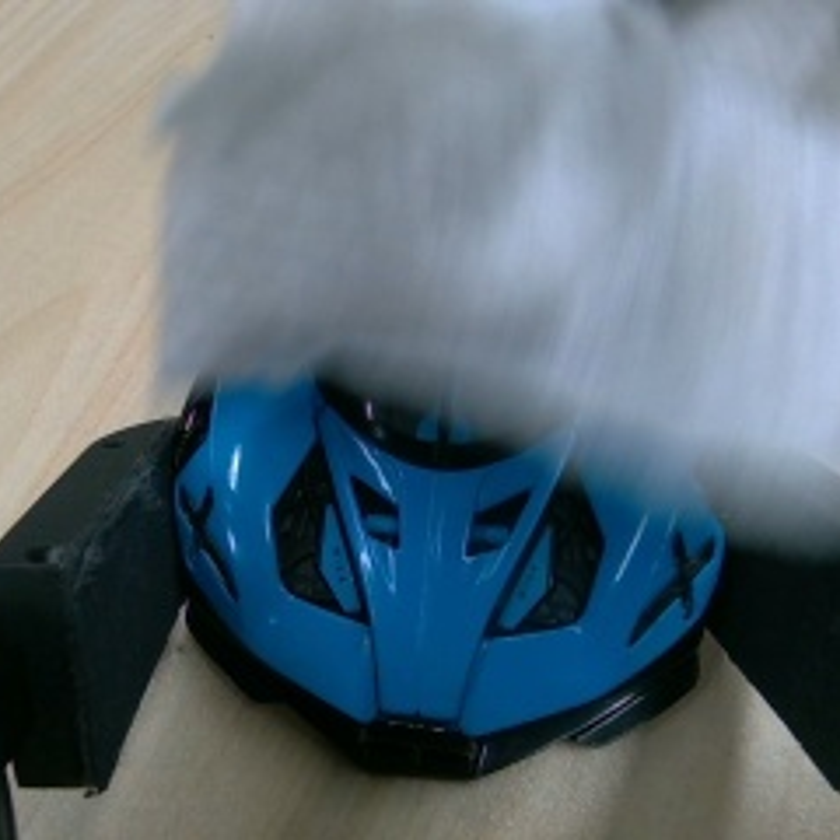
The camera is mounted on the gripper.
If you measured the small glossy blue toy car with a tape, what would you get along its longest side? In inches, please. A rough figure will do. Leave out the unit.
2
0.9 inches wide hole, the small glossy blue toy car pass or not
No
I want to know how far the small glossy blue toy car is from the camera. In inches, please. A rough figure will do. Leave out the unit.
3
